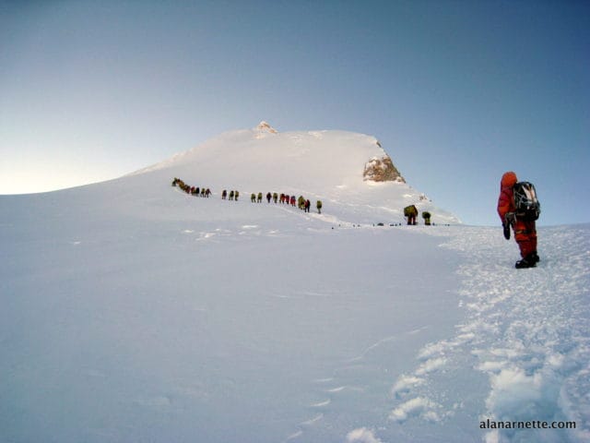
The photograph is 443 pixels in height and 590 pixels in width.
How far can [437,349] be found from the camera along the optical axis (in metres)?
2.94

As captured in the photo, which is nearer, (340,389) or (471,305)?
(340,389)

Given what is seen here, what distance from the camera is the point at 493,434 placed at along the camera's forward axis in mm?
1943

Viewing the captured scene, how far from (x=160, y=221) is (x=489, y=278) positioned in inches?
600

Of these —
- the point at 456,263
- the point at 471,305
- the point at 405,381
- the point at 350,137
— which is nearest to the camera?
the point at 405,381

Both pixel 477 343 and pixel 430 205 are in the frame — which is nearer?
pixel 477 343

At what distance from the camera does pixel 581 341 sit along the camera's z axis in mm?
2613

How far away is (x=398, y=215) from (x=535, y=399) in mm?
36456

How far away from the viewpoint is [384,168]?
5300cm

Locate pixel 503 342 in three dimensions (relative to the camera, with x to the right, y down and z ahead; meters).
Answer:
(1.86, 1.08, 2.84)

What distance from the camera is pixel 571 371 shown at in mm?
2273

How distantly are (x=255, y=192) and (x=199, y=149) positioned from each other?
39.8 meters

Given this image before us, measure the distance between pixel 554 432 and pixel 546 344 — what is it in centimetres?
101

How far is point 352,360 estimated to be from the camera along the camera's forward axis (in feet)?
9.80

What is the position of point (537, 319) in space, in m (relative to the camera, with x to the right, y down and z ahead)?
(2.43, 0.98, 3.20)

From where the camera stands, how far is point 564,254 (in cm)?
614

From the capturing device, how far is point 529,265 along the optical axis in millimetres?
5684

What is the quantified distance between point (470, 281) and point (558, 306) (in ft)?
5.65

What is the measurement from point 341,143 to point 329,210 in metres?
41.3

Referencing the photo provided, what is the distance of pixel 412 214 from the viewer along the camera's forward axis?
1930 centimetres

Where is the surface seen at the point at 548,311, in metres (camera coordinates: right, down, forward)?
(2.67, 0.94, 3.36)

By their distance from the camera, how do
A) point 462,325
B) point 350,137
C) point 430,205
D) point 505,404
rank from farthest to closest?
1. point 350,137
2. point 430,205
3. point 462,325
4. point 505,404

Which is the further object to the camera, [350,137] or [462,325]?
[350,137]
